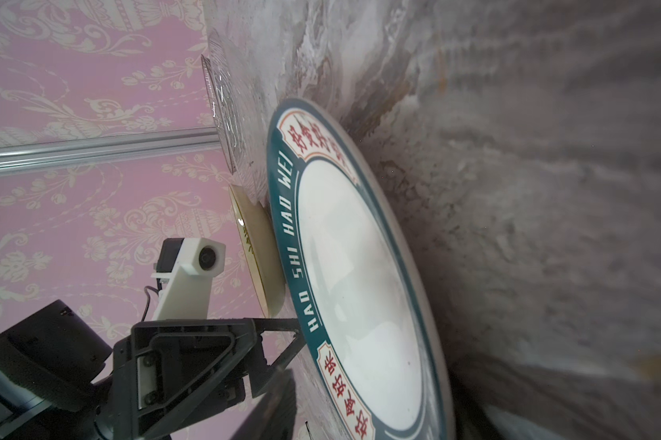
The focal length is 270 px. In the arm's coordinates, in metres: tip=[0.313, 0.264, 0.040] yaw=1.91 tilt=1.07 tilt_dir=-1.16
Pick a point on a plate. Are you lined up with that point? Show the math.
Plate: pixel (355, 287)
Going straight down, the gripper lands at: (407, 357)
Offset right in the picture ≈ -0.039 m
Offset up in the picture ≈ 0.003 m
Picture right, in the arm's axes = (cos(yaw), sin(yaw)) = (cos(1.91), sin(1.91)) = (-0.333, 0.943)
Picture up, in the arm's axes = (-sin(yaw), cos(yaw)) = (-0.943, -0.333)
Move = offset right × picture right + offset up × picture up = -0.039 × (-0.333, 0.943) + 0.003 × (-0.943, -0.333) = (0.010, -0.038) m
Goal = tip + move = (0.313, 0.264) + (0.010, -0.038) = (0.323, 0.226) m
Length of the move = √(0.010² + (-0.038)²) = 0.039 m
Lined up (within 0.02 m)? 0.039 ≥ 0.02, so no
